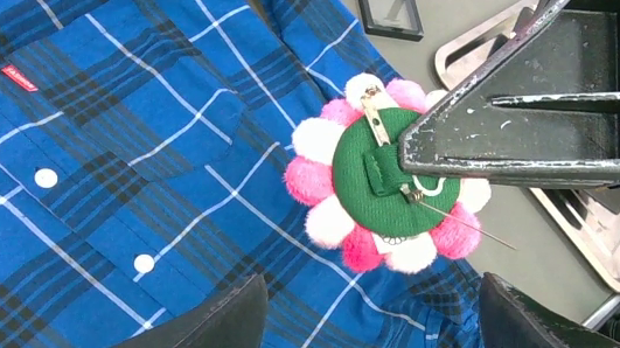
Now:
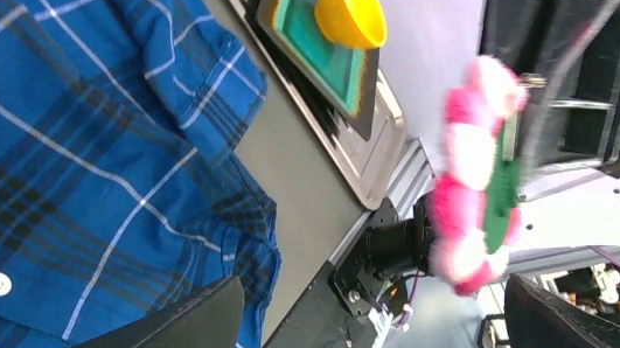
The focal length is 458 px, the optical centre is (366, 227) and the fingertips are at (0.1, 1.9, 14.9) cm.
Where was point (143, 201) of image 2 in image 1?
[352, 282]
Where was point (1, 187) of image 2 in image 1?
[249, 271]
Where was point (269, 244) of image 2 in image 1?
[464, 328]
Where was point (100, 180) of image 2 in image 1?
[318, 265]
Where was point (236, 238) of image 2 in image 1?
[439, 319]
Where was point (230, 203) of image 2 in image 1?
[425, 286]
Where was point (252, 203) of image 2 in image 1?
[446, 287]
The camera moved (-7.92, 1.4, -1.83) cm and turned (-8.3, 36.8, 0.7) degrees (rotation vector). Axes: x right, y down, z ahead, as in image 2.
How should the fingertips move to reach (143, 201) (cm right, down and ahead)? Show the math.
Same point in image 1: (352, 282)
Lens distortion: small
With the camera's turn undone = (352, 282) rotated by (8.3, -36.8, -0.7) degrees = (3, 221)
Parallax in x = 3 - 143 = -140 px
Pixels from centre = 3 - 366 = -363 px
Depth = (focal length * move right - pixels from centre * move ahead) / parallax = (458 * (-7.92) - (-363) * (-1.83)) / (-140) = (-3627.36 - 664.29) / (-140) = -4291.65 / (-140) = 30.7 cm
Right of the camera ≈ -15.1 cm
Down from the camera ≈ -1.7 cm
From the fingertips = (right, down, depth) - fingertips = (-15.1, -1.7, 30.7) - (0.1, 1.9, 14.9) = (-15.2, -3.6, 15.8) cm
Between the fingers? no
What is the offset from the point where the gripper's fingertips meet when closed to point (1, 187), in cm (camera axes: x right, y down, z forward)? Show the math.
Same point in image 1: (249, 271)
Lens distortion: small
With the camera's turn undone = (249, 271) rotated by (8.3, -36.8, -0.7) degrees = (-200, 212)
Parallax in x = -200 - 1 = -201 px
Pixels from centre = -200 - 366 = -566 px
Depth = (focal length * move right - pixels from centre * move ahead) / parallax = (458 * (-7.92) - (-566) * (-1.83)) / (-201) = (-3627.36 - 1035.78) / (-201) = -4663.14 / (-201) = 23.2 cm
Right of the camera ≈ -18.8 cm
Down from the camera ≈ -2.1 cm
From the fingertips = (right, down, depth) - fingertips = (-18.8, -2.1, 23.2) - (0.1, 1.9, 14.9) = (-18.9, -4.0, 8.3) cm
Between the fingers? no
